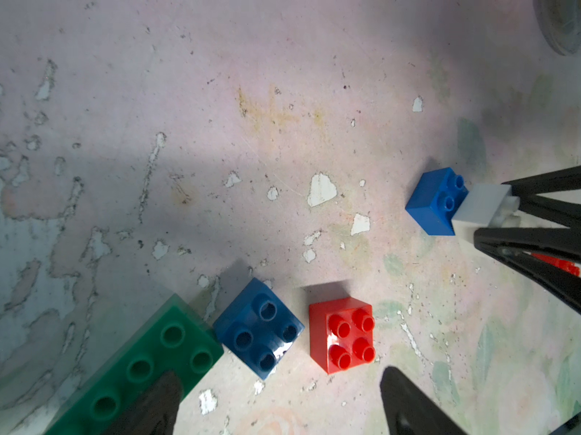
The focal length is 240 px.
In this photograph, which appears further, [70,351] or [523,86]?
[523,86]

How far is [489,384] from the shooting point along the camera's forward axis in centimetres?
21.8

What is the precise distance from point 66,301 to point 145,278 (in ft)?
0.099

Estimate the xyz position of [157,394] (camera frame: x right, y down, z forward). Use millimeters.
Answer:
(-43, 53, 73)

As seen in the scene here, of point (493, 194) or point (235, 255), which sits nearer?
point (235, 255)

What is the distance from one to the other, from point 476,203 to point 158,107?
0.622 ft

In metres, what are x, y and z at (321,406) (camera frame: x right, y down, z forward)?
(0.019, 0.110, 0.146)

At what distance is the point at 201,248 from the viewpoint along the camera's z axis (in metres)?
0.119

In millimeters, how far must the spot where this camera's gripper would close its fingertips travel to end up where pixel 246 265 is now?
52

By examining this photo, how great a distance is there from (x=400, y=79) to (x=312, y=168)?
0.091 meters

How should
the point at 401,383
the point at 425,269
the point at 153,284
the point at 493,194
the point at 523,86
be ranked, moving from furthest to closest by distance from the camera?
the point at 523,86 > the point at 425,269 > the point at 493,194 > the point at 153,284 > the point at 401,383

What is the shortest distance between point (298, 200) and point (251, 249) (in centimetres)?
3.8

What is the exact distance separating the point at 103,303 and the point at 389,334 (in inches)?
6.69

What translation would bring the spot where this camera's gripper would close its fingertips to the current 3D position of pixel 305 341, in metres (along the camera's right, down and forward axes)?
(0.013, 0.013, 0.050)

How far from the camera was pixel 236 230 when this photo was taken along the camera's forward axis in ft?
0.413

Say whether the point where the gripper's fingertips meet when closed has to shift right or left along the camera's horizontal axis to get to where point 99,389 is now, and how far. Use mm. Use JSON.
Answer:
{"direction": "left", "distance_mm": 66}

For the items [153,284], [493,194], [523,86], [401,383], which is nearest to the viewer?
[401,383]

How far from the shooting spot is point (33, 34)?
9.5 cm

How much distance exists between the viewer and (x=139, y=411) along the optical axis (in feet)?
0.216

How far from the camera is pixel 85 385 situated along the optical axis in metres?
0.098

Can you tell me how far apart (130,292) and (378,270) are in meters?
0.144

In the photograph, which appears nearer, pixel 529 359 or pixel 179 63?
pixel 179 63

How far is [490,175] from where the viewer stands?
0.707 ft

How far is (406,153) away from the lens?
0.577 feet

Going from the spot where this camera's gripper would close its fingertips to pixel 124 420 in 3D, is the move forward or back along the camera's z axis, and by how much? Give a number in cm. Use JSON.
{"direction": "back", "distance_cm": 2.9}

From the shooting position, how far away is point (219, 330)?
10.9 centimetres

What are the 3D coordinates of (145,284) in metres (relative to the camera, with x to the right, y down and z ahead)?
(-0.067, 0.029, 0.108)
